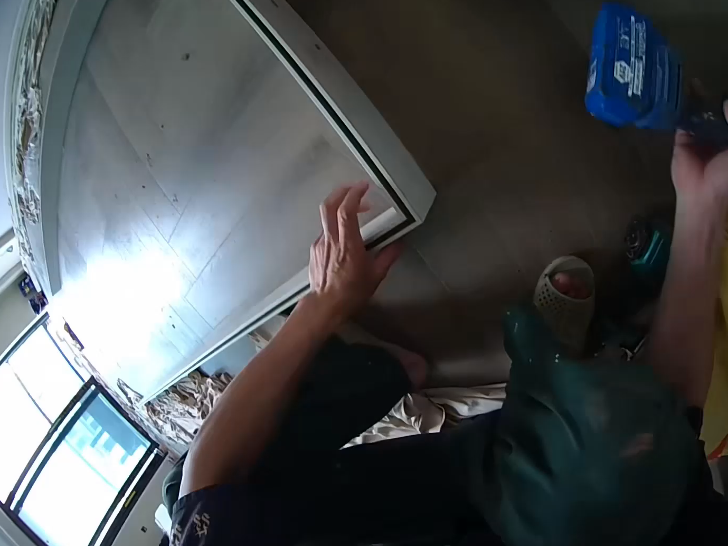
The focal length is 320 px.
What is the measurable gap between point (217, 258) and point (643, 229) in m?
0.746

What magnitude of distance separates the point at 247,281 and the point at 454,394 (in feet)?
1.555

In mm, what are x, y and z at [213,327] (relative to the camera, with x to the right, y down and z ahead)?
(-396, 140, 777)

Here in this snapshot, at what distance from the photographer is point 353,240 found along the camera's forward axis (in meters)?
0.343

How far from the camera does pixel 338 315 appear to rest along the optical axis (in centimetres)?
36.4

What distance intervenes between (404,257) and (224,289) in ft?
1.419

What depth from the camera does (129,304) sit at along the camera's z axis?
39.31 inches

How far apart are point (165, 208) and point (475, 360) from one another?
2.353 ft

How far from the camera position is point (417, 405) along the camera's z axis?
590mm

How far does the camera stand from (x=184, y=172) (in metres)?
0.538

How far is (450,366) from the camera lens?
22.21 inches

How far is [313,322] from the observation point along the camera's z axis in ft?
1.134

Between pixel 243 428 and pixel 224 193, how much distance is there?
0.411 m

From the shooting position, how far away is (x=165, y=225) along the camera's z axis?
25.33 inches

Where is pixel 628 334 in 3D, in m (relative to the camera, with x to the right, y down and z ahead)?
(0.416, 0.099, 0.379)

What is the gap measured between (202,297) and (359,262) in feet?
1.839

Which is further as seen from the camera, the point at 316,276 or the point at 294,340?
the point at 316,276

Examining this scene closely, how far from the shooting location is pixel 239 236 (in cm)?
58.2

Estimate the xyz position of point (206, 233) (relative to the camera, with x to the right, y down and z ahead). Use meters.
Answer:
(-0.327, -0.080, 0.609)
